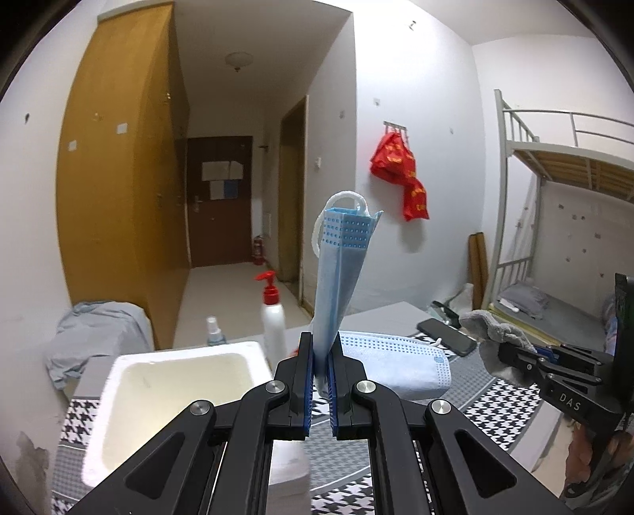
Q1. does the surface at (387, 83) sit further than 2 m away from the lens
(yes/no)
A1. No.

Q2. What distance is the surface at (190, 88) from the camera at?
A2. ~2.10 m.

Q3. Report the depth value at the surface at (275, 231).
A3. ~3.07 m.

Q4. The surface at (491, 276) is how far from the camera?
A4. ~1.25 m.

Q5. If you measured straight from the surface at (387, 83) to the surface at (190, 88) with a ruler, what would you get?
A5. ~2.52 m.

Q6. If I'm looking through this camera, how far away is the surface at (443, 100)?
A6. ~1.45 m.

